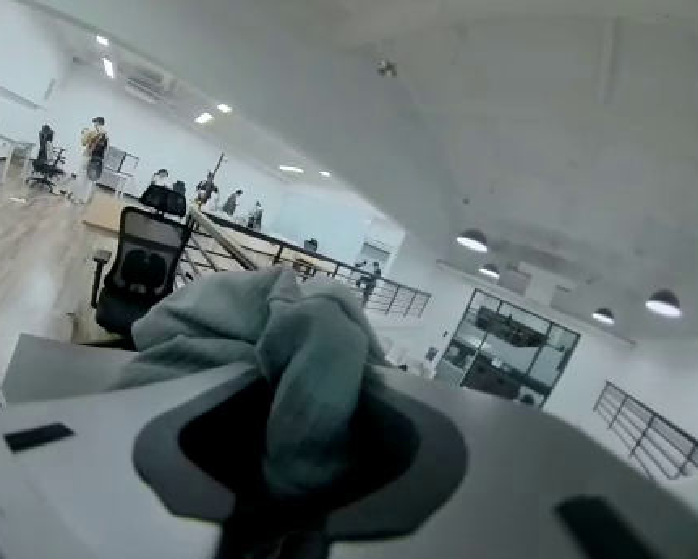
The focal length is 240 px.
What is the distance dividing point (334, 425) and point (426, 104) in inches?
141.18

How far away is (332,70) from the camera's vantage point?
7.108 feet

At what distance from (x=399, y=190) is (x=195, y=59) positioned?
3.440m

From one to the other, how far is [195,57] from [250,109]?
78.4 centimetres

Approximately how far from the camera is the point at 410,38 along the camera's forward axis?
5.945 feet

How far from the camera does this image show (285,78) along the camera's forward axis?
201.6 centimetres

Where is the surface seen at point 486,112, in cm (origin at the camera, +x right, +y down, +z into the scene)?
(176.1, -193.1, 243.2)

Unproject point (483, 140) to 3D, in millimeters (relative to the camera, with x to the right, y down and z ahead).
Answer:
(1905, -1808, 2876)

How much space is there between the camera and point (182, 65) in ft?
4.646

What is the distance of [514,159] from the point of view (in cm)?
294.5

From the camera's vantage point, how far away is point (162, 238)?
144.7cm

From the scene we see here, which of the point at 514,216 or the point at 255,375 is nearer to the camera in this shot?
the point at 255,375

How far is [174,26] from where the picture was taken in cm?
112.4

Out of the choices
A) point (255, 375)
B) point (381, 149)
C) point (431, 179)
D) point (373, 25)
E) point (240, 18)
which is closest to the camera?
point (255, 375)

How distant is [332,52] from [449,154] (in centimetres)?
229.1

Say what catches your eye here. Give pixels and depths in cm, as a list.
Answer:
- grey cloth (276, 345): 9.0 cm

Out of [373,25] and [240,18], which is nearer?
[240,18]

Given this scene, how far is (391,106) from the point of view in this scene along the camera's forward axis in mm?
2780
